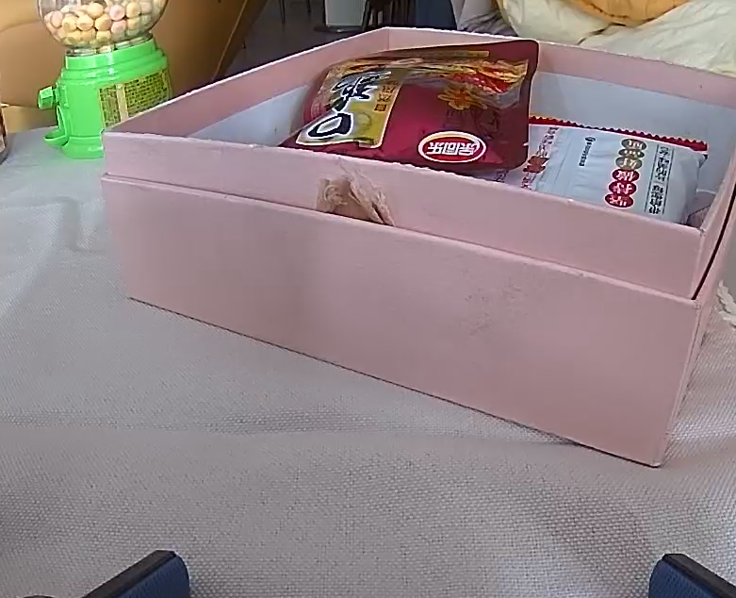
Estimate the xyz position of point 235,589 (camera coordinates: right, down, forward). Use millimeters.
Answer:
(-30, 63, 145)

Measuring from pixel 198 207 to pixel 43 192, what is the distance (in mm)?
213

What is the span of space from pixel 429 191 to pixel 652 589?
0.346 ft

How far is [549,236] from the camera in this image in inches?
6.29

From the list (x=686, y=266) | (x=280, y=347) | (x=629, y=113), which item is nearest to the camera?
(x=686, y=266)

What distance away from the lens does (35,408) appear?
0.204m

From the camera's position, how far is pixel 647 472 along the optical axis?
17.0 centimetres

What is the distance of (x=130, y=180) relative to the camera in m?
0.226

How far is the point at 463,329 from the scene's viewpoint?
0.598ft

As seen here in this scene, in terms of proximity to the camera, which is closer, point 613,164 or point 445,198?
point 445,198

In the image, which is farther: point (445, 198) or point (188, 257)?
point (188, 257)

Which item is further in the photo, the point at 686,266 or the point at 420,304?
the point at 420,304

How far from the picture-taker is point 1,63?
1.519 metres

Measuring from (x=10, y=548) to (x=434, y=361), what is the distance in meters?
0.125

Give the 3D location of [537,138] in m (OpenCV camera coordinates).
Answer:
(0.061, -0.060, 0.250)

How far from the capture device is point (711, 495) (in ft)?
0.528

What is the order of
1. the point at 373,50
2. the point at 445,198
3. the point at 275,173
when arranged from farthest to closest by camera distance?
the point at 373,50 → the point at 275,173 → the point at 445,198

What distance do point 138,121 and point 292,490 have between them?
0.147 m

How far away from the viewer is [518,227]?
163mm

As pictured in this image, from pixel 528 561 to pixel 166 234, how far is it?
0.153 metres

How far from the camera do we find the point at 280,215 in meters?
0.195

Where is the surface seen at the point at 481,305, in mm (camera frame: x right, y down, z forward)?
(28, 1, 176)

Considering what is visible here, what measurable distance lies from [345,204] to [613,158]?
10.6cm
